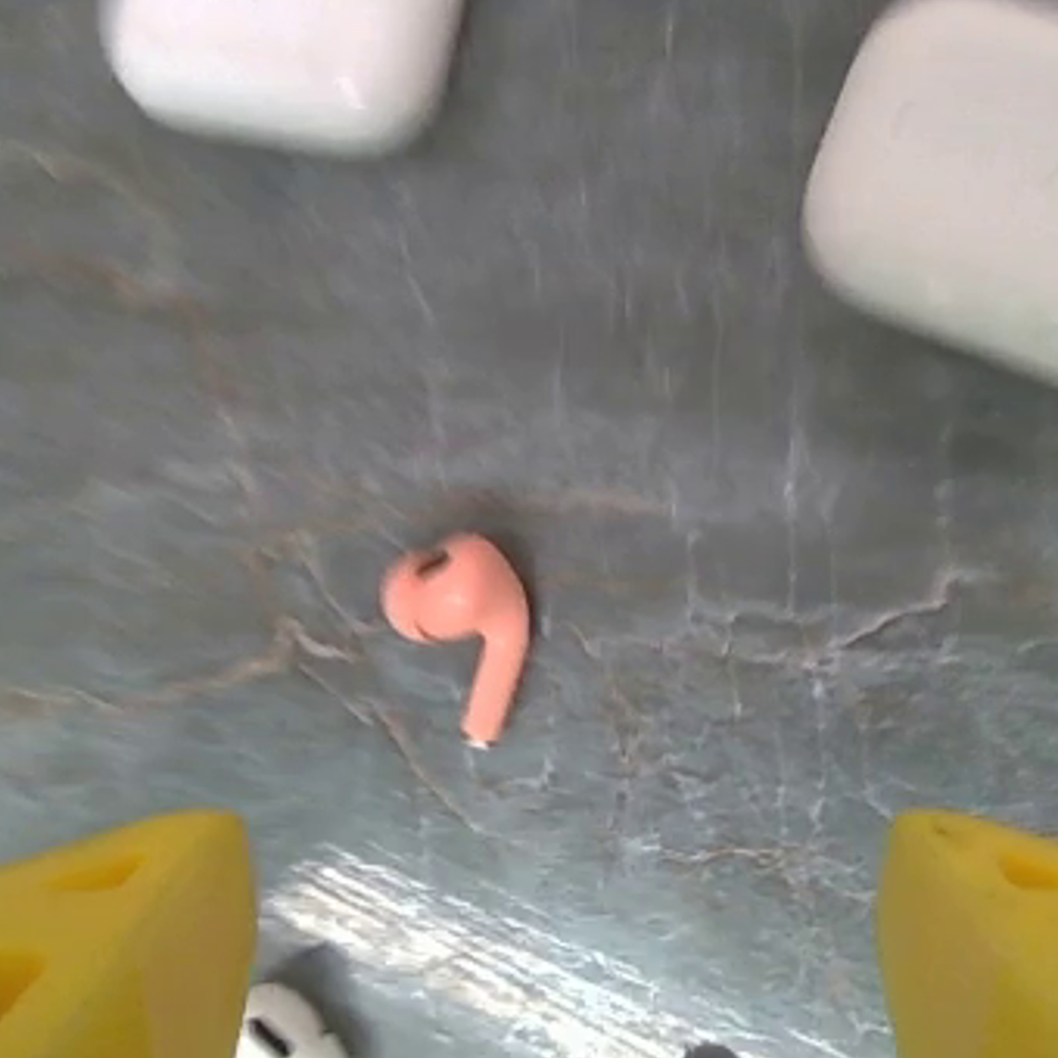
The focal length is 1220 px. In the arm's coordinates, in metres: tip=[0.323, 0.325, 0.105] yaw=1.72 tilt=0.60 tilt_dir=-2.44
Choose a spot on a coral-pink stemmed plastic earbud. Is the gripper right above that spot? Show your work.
Coral-pink stemmed plastic earbud: pixel (455, 589)
Going straight down, the gripper lands at: (771, 675)
Offset right in the image ≈ -0.046 m
Offset up in the image ≈ 0.013 m
Image right, in the arm's axes = (cos(yaw), sin(yaw)) = (cos(1.72), sin(1.72)) = (-0.149, 0.989)
Image up, in the arm's axes = (-sin(yaw), cos(yaw)) = (-0.989, -0.149)
Move = offset right × image right + offset up × image up = -0.046 × (-0.149, 0.989) + 0.013 × (-0.989, -0.149) = (-0.006, -0.047) m
New position = tip + move = (0.323, 0.325) + (-0.006, -0.047) = (0.317, 0.278) m
Length of the move = √((-0.006)² + (-0.047)²) = 0.047 m
Lined up (within 0.02 m)? 0.047 ≥ 0.02, so no
